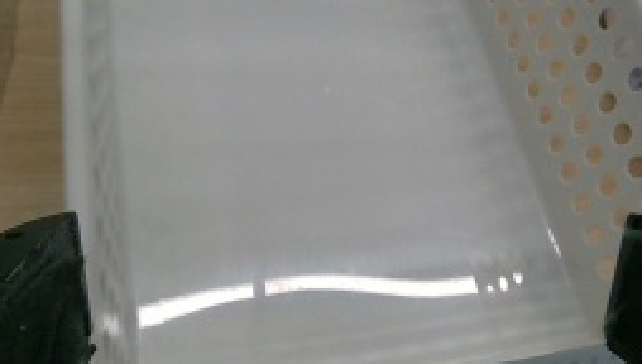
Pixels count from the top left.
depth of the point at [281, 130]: 249 mm
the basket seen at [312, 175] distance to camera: 241 mm
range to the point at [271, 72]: 263 mm
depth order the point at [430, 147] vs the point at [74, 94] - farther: The point at [430, 147]
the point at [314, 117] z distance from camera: 257 mm
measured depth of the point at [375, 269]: 228 mm
